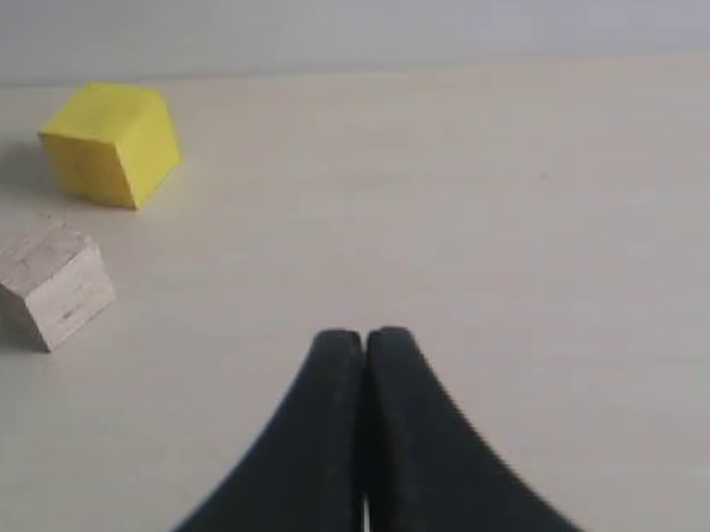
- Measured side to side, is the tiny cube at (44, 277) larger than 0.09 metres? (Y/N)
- N
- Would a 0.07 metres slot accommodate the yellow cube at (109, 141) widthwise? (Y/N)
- N
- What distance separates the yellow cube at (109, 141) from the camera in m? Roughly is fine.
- It's roughly 0.53 metres from the lens.
